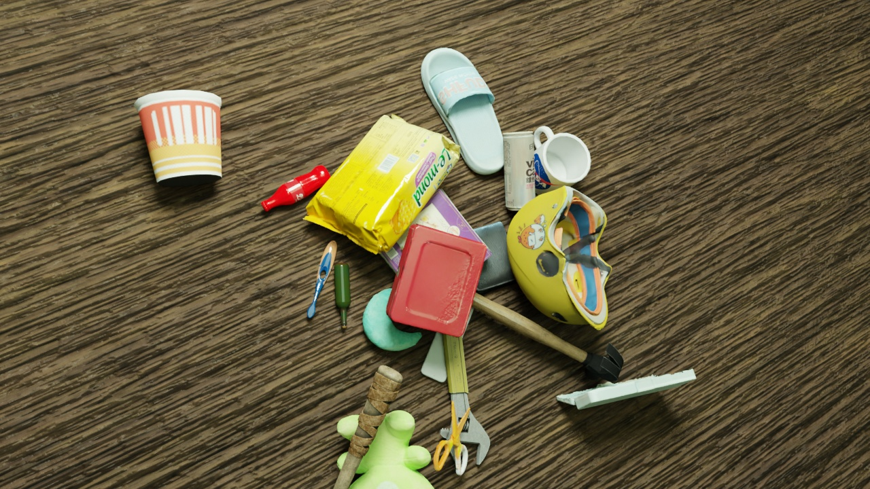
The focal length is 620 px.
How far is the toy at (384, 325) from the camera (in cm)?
102.2
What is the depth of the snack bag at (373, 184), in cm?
101.1
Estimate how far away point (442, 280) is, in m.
0.930
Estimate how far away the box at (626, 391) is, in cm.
104.8
